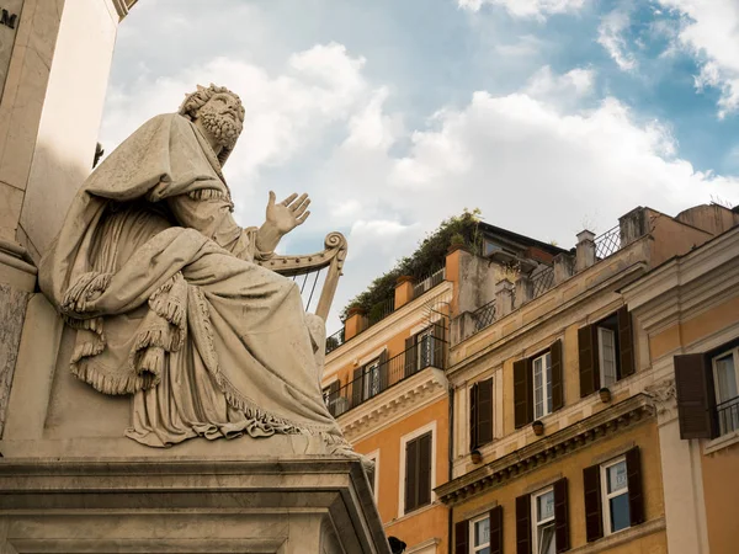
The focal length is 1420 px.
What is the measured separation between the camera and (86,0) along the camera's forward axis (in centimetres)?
888

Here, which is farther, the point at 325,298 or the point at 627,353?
the point at 627,353

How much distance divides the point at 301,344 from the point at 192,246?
30.8 inches

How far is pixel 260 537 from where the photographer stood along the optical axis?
653 centimetres

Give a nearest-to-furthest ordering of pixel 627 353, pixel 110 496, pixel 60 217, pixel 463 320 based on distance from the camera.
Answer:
1. pixel 110 496
2. pixel 60 217
3. pixel 627 353
4. pixel 463 320

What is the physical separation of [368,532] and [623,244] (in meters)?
28.9

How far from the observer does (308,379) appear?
23.5 ft

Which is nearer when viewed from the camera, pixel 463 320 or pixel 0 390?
pixel 0 390

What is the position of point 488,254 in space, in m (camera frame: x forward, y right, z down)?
(45.91, 3.85, -0.74)

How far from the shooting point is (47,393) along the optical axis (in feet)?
23.2

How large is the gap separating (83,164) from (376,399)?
3305 cm

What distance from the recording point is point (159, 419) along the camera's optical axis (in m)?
6.90

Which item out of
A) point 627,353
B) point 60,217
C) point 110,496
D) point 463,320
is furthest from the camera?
point 463,320

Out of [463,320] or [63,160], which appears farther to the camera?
[463,320]

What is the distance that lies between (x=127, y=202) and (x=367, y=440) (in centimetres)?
3446

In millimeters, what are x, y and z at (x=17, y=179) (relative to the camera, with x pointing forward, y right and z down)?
(7629, -1892, -527)

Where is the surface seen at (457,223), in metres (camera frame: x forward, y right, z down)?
(48.06, 2.99, -1.82)

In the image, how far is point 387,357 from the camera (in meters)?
42.6

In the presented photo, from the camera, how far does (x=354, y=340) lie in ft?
145

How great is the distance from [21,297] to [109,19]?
2.64 m

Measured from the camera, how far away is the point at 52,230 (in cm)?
806

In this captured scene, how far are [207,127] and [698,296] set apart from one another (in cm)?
2388

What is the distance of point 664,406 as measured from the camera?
31000 millimetres
